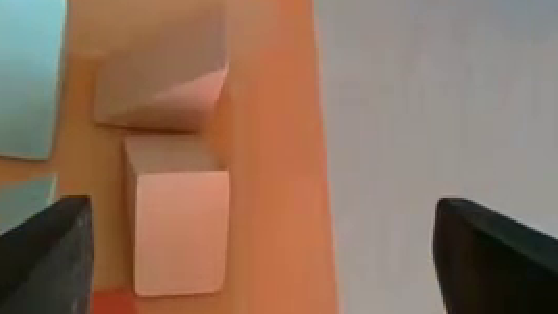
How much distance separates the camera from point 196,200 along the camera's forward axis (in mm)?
212

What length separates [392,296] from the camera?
0.25 m

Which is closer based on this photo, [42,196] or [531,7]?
[42,196]

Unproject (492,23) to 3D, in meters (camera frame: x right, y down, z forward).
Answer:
(0.098, -0.063, 0.330)

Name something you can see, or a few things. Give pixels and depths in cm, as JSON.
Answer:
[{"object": "orange tray", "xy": [277, 167], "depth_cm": 20.9}, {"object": "light blue block", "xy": [17, 69], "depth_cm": 21.7}]

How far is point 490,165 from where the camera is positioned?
28.7cm

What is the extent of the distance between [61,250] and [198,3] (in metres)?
0.16

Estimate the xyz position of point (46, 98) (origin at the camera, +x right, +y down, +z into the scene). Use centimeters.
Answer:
(-7.9, -2.0, 22.3)

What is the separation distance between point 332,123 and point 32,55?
0.12m

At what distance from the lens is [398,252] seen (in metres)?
0.26

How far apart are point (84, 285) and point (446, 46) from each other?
249 millimetres

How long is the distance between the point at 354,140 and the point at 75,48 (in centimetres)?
11.4

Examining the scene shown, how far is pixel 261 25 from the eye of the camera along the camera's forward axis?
22.4 centimetres

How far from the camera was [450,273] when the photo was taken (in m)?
0.10

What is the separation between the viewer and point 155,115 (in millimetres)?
234

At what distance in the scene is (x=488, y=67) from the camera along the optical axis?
1.029 feet

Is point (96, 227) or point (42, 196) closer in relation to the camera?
point (42, 196)

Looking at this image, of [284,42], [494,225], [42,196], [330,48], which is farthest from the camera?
[330,48]
